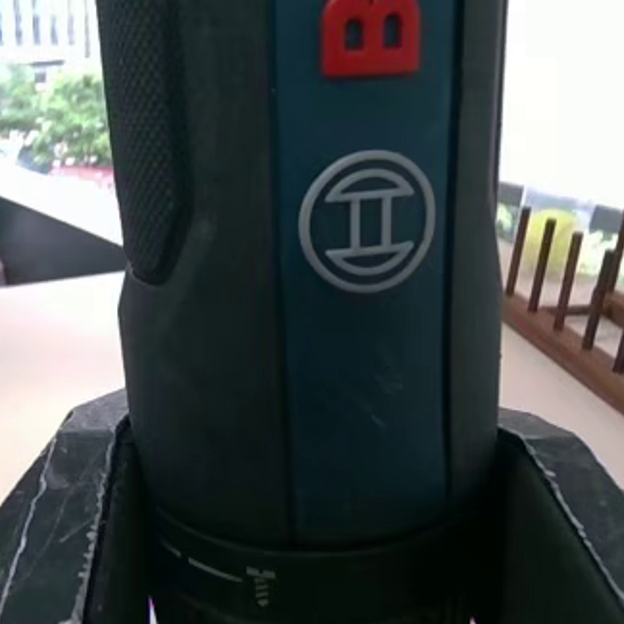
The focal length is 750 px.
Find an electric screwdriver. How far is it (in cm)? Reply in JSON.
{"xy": [301, 26], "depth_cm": 5.9}
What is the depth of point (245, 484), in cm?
6.9
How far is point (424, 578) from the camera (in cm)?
7.5
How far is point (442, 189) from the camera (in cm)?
6.4
